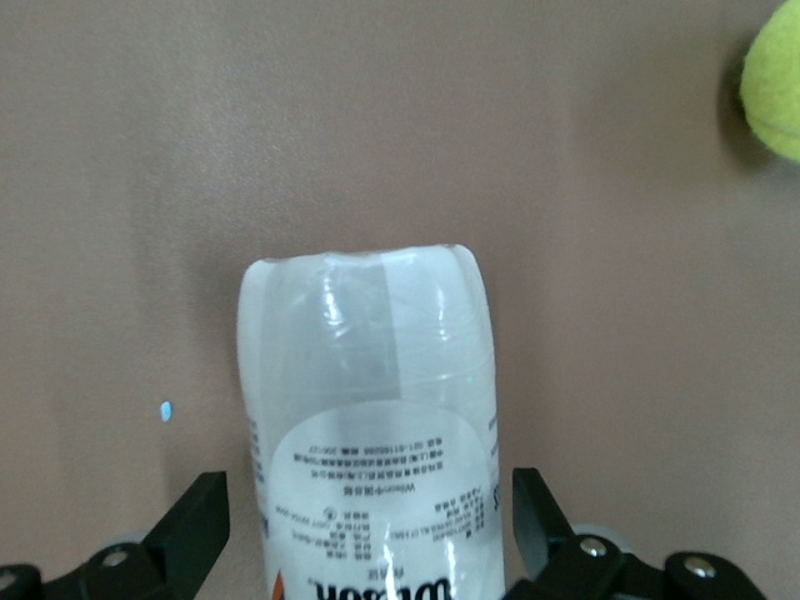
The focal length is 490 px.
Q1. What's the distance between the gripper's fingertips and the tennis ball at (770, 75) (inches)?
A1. 7.8in.

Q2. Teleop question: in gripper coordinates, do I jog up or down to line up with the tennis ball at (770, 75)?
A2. Up.

